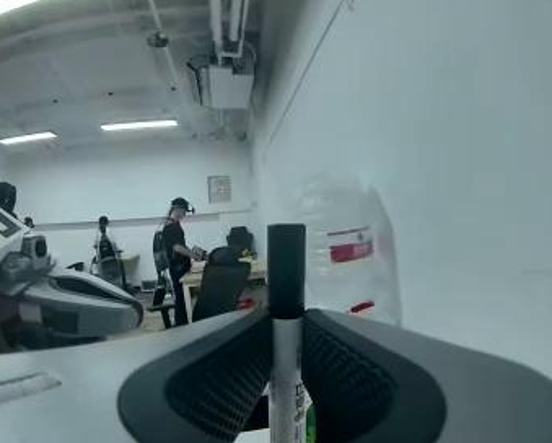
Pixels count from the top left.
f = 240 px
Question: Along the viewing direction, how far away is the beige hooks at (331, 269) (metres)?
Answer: The camera can't see the beige hooks from here.

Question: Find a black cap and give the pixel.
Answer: (287, 272)

